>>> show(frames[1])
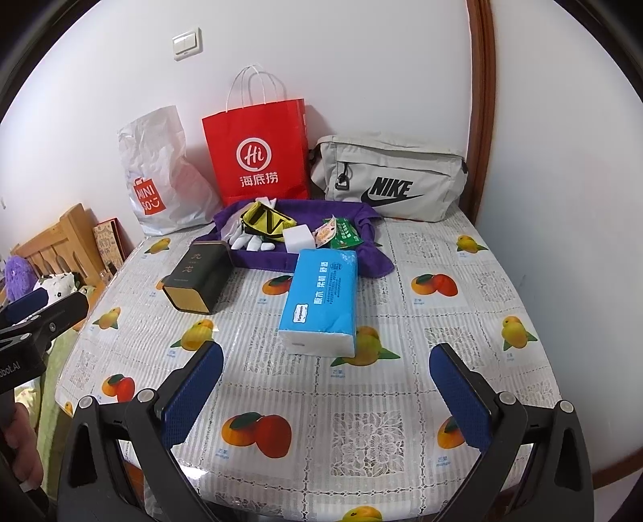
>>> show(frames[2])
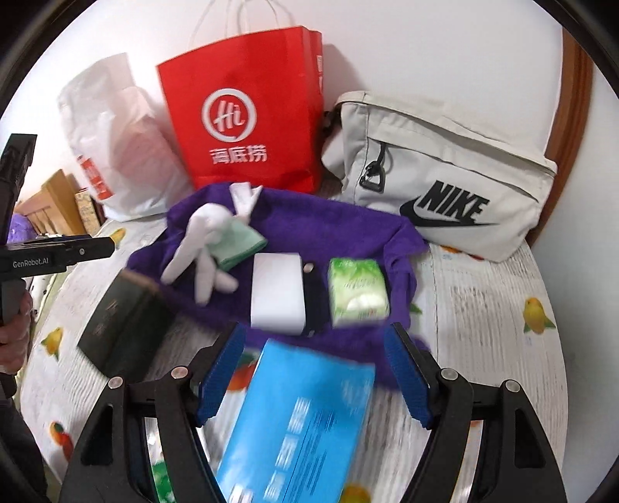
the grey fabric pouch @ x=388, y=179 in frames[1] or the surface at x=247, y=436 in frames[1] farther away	the grey fabric pouch @ x=388, y=179 in frames[1]
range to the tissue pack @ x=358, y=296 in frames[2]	22.8 cm
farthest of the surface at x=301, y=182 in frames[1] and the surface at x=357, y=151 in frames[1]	the surface at x=301, y=182 in frames[1]
